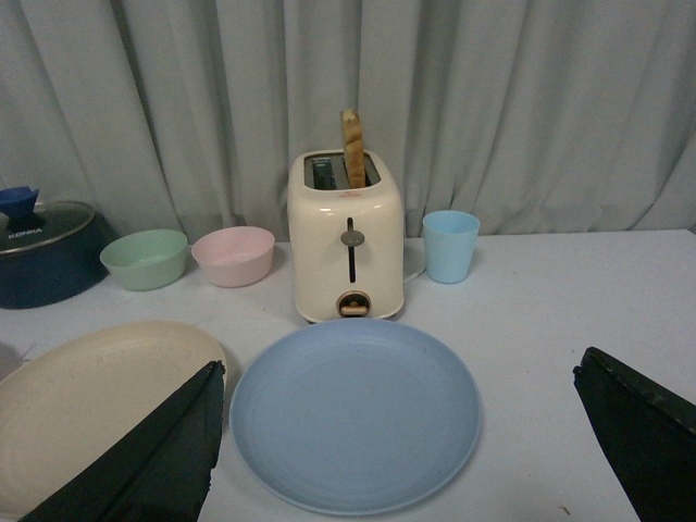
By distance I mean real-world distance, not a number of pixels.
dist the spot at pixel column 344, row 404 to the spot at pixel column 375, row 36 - 0.429 m
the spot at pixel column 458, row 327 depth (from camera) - 0.514 m
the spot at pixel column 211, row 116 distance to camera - 0.580 m
